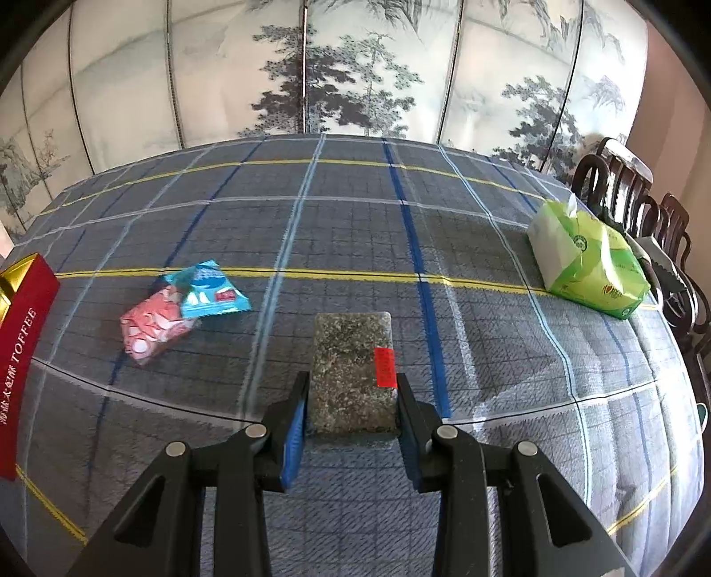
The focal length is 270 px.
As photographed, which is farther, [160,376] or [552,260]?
[552,260]

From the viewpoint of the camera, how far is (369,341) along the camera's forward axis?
0.113m

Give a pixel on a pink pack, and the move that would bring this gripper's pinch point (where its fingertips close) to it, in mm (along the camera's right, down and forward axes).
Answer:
(153,326), offset (-117, -25, 1)

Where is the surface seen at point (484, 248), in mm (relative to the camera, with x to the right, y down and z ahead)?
(125, -55, 229)

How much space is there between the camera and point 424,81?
657 mm

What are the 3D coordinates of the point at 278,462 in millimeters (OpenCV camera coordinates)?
(-20, 43, 65)

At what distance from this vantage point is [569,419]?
125 mm

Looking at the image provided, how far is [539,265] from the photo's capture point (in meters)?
0.216

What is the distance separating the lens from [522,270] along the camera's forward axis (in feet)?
0.702

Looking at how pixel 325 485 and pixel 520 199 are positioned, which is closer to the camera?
pixel 325 485

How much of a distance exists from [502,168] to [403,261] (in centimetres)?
37.7

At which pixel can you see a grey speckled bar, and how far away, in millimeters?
(351, 364), 106 millimeters

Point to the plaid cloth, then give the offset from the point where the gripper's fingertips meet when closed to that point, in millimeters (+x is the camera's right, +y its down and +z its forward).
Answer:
(356, 222), offset (4, -112, 107)

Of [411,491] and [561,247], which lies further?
[561,247]

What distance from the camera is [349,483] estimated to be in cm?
10.9

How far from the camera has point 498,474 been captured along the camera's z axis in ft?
0.197

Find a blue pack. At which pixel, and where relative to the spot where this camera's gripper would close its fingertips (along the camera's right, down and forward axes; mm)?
[209, 293], offset (-86, -45, 20)

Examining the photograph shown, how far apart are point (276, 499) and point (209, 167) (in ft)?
1.324

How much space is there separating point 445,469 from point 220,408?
116 millimetres

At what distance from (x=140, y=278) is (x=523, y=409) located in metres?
0.301

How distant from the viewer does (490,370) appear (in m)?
0.150
